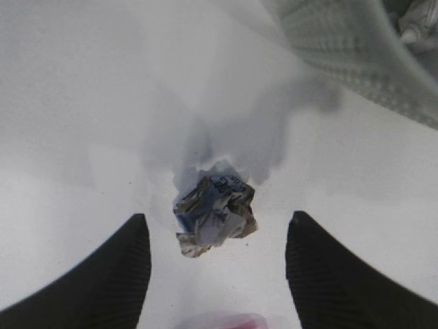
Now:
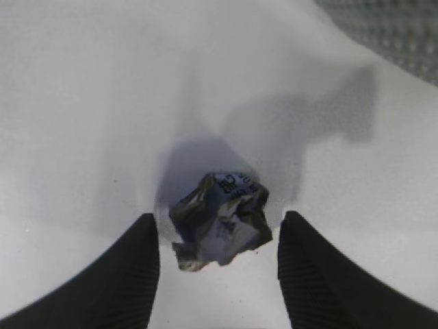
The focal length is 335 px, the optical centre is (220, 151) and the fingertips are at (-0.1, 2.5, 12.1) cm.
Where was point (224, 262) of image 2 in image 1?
[218, 244]
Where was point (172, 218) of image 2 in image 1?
[176, 213]
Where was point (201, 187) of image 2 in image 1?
[199, 187]
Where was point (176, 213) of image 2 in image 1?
[178, 208]
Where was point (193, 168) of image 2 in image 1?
[193, 173]
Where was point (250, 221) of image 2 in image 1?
[239, 213]
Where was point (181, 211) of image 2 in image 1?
[183, 206]
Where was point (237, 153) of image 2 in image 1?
[229, 161]
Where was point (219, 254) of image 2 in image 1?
[214, 239]
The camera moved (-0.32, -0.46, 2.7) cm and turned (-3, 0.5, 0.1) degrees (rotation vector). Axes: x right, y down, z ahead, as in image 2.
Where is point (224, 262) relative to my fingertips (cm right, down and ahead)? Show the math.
In image 1: (218, 244)
Lens distortion: small
With the camera's turn undone = (218, 244) rotated by (3, -0.5, -0.1) degrees = (215, 225)
Shift in y = 225 - 262 = -37 px
Pixels from centre = 225 - 151 = 74 px
Depth = (focal length * move down - pixels from centre * move ahead) / shift = (335 * (-0.46) - 74 * 2.7) / (-37) = (-154.1 - 199.8) / (-37) = -353.9 / (-37) = 9.6 cm
Right of the camera = (x - centre x) * depth / focal length = (224 - 220) * 9.6 / 335 = 0.1 cm
Down from the camera = (y - centre y) * depth / focal length = (262 - 151) * 9.6 / 335 = 3.2 cm
From the fingertips = (right, down, depth) - fingertips = (0.1, 3.2, 9.6) - (-0.1, 2.5, 12.1) = (0.2, 0.7, -2.5) cm
Between the fingers? maybe
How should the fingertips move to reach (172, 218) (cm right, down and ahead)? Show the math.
In image 1: (176, 213)
Lens distortion: small
With the camera's turn undone = (176, 213) rotated by (3, -0.5, -0.1) degrees = (173, 195)
Shift in y = 195 - 218 = -23 px
Pixels from centre = 195 - 151 = 44 px
Depth = (focal length * move down - pixels from centre * move ahead) / shift = (335 * (-0.46) - 44 * 2.7) / (-23) = (-154.1 - 118.8) / (-23) = -272.9 / (-23) = 11.9 cm
Right of the camera = (x - centre x) * depth / focal length = (172 - 220) * 11.9 / 335 = -1.7 cm
Down from the camera = (y - centre y) * depth / focal length = (218 - 151) * 11.9 / 335 = 2.4 cm
From the fingertips = (right, down, depth) - fingertips = (-1.7, 2.4, 11.9) - (-0.1, 2.5, 12.1) = (-1.6, -0.1, -0.2) cm
Between the fingers? yes
